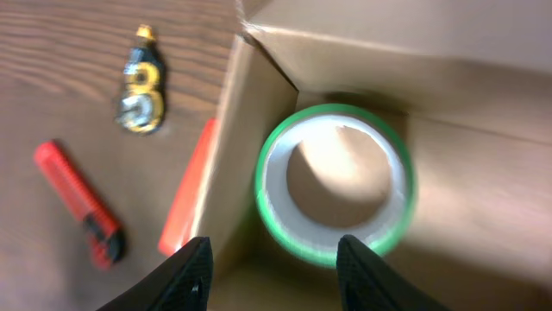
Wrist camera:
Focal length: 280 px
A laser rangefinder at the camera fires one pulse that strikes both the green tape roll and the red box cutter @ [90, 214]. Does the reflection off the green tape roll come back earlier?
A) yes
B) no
A) yes
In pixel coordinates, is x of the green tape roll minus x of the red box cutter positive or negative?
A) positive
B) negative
A) positive
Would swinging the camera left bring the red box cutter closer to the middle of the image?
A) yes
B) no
A) yes
